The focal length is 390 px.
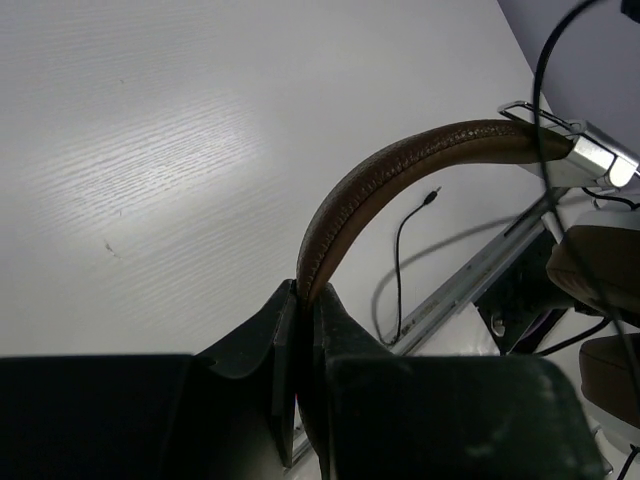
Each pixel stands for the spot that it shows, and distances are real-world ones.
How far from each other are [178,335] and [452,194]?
0.34 metres

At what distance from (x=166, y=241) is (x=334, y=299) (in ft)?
0.72

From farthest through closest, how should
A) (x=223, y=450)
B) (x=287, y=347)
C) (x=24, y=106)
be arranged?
(x=24, y=106) > (x=287, y=347) > (x=223, y=450)

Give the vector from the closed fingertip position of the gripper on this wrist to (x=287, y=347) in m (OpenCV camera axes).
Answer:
(-0.002, 0.007, -0.061)

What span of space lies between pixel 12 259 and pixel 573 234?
32.4cm

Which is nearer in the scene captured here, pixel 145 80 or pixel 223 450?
pixel 223 450

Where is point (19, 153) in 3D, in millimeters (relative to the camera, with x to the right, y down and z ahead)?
(-207, -63, 263)

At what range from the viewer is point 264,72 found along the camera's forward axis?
37.3 centimetres

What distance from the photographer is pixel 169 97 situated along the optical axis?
12.71 inches

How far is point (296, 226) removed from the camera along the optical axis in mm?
358

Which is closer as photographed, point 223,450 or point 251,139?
point 223,450

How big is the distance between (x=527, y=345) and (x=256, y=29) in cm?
48.0

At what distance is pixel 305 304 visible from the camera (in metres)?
0.12

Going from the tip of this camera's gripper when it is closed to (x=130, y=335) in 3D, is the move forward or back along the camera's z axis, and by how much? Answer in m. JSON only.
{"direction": "forward", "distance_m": 0.126}

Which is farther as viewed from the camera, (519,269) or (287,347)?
(519,269)

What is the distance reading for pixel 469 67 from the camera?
21.21 inches

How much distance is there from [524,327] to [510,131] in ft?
1.40

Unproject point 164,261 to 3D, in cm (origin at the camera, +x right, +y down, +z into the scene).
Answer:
(-12.0, 1.2, 29.6)

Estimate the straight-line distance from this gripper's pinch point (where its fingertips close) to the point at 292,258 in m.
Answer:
0.20

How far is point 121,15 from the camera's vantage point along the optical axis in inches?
12.44

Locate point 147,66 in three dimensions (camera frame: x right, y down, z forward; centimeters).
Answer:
(-14.4, -14.7, 31.8)

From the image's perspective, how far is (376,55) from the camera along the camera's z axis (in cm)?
45.3

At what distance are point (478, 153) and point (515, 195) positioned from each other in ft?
1.53

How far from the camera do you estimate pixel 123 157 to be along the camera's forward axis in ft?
0.97

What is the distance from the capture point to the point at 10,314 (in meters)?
0.24

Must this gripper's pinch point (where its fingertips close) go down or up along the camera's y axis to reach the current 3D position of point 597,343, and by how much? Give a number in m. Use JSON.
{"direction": "down", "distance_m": 0.026}

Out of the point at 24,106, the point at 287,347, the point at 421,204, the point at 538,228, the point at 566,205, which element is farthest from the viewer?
the point at 566,205
